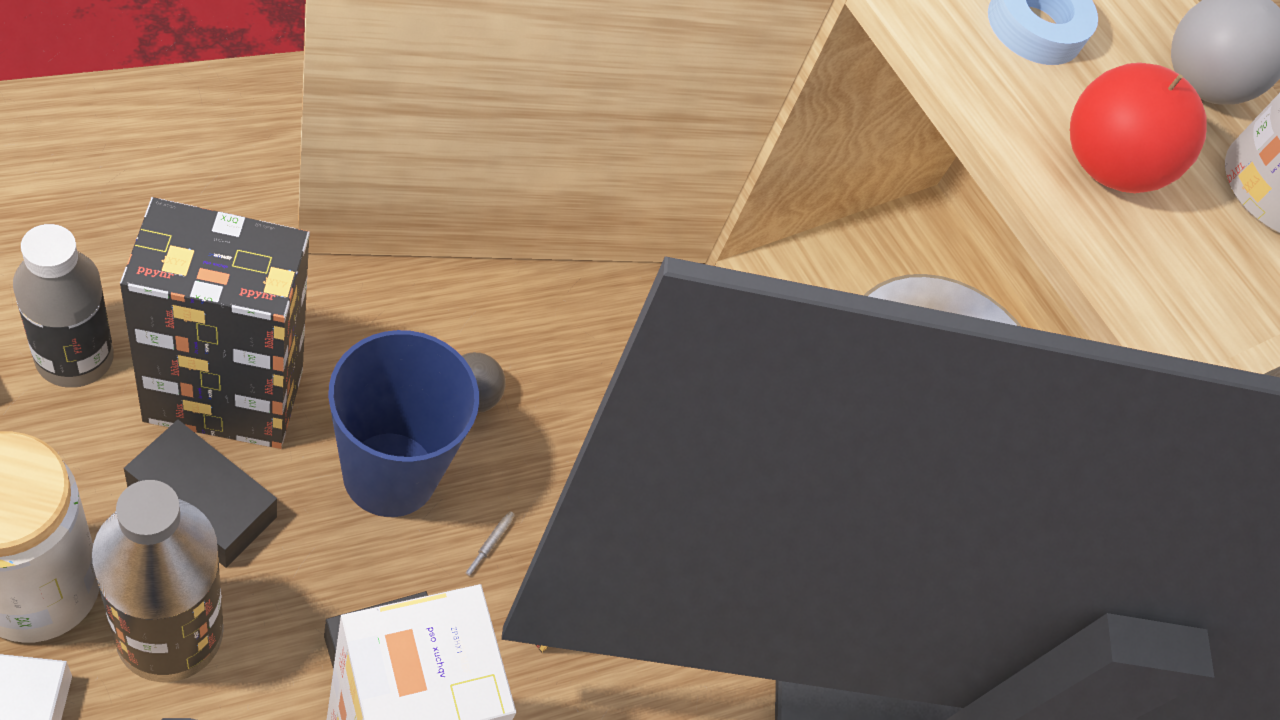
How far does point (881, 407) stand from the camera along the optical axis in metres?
0.530

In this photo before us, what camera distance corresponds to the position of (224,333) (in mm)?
805

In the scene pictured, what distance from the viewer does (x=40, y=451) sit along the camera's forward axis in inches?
28.94

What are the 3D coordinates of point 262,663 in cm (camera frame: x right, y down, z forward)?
(-23.4, 18.8, 85.3)

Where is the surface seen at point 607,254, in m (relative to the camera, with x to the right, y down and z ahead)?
(-0.025, -0.081, 1.055)

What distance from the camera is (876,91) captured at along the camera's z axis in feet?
3.142

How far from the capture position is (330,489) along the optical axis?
0.920 meters

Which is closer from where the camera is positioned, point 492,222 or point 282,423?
point 282,423

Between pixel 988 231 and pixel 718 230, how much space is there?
24.2 centimetres

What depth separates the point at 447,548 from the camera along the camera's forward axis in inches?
36.16

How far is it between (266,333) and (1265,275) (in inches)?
22.57

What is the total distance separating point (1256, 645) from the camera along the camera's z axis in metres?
0.710

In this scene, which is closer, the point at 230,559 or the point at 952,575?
the point at 952,575

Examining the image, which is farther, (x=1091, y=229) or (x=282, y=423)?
(x=282, y=423)

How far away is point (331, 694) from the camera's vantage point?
785 mm

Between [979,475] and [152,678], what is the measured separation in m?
0.525

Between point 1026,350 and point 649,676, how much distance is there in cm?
48.7
